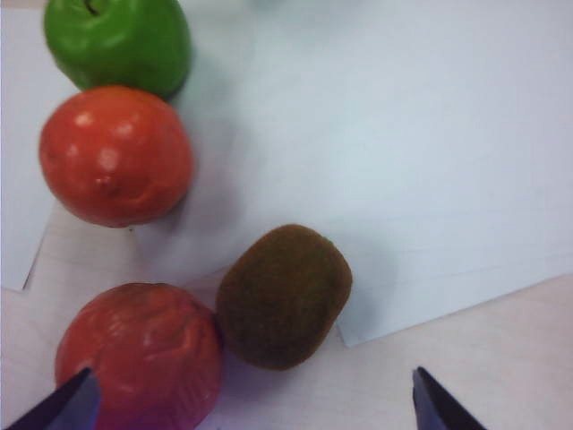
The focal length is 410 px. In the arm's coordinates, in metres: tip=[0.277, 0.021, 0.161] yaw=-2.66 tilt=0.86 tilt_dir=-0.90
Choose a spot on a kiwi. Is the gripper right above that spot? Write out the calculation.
Kiwi: pixel (284, 296)
Spot straight below the gripper: (329, 351)
Offset right in the picture ≈ -0.013 m
Offset up in the picture ≈ 0.024 m
Picture right, in the arm's axes = (cos(yaw), sin(yaw)) = (cos(-2.66), sin(-2.66)) = (-0.886, -0.463)
Picture up, in the arm's axes = (-sin(yaw), cos(yaw)) = (0.463, -0.886)
Move = offset right × picture right + offset up × picture up = -0.013 × (-0.886, -0.463) + 0.024 × (0.463, -0.886) = (0.023, -0.015) m
Goal = tip + move = (0.277, 0.021) + (0.023, -0.015) = (0.300, 0.006) m
Distance to move = √(0.023² + (-0.015)²) = 0.027 m
Lined up (within 0.02 m)? 0.027 ≥ 0.02, so no
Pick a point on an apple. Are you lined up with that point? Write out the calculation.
Apple: pixel (121, 40)
Spot straight below the gripper: (329, 351)
Offset right in the picture ≈ -0.101 m
Offset up in the picture ≈ 0.154 m
Picture right, in the arm's axes = (cos(yaw), sin(yaw)) = (cos(-2.66), sin(-2.66)) = (-0.886, -0.463)
Picture up, in the arm's axes = (-sin(yaw), cos(yaw)) = (0.463, -0.886)
Move = offset right × picture right + offset up × picture up = -0.101 × (-0.886, -0.463) + 0.154 × (0.463, -0.886) = (0.161, -0.090) m
Goal = tip + move = (0.277, 0.021) + (0.161, -0.090) = (0.438, -0.069) m
Distance to move = √(0.161² + (-0.090)²) = 0.184 m
Lined up (within 0.02 m)? 0.184 ≥ 0.02, so no
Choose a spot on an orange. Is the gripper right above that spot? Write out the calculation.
Orange: pixel (139, 353)
Spot straight below the gripper: (329, 351)
Offset right in the picture ≈ -0.070 m
Offset up in the picture ≈ -0.001 m
Picture right, in the arm's axes = (cos(yaw), sin(yaw)) = (cos(-2.66), sin(-2.66)) = (-0.886, -0.463)
Picture up, in the arm's axes = (-sin(yaw), cos(yaw)) = (0.463, -0.886)
Move = offset right × picture right + offset up × picture up = -0.070 × (-0.886, -0.463) + (-0.001) × (0.463, -0.886) = (0.062, 0.033) m
Goal = tip + move = (0.277, 0.021) + (0.062, 0.033) = (0.339, 0.054) m
Distance to move = √(0.062² + 0.033²) = 0.070 m
Lined up (within 0.02 m)? 0.070 ≥ 0.02, so no
